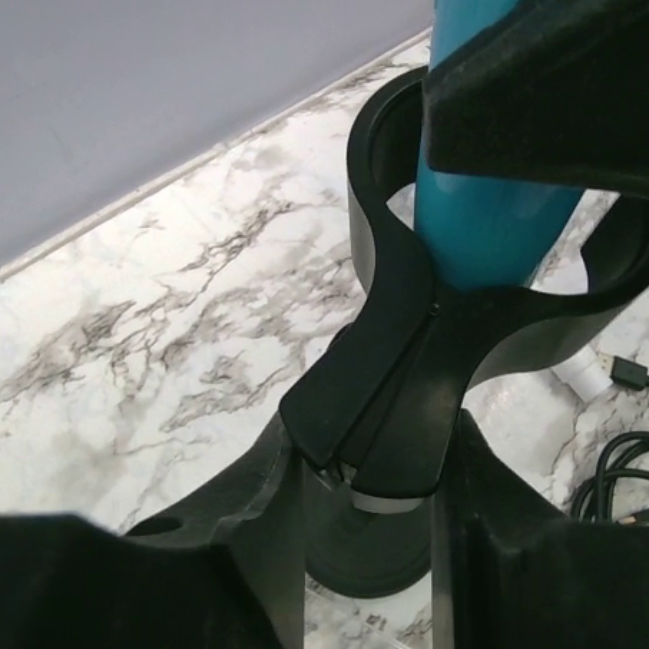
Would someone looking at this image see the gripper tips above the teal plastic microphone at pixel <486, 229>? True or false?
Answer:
False
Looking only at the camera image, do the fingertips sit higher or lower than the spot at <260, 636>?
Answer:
Higher
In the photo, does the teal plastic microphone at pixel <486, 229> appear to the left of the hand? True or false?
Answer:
False
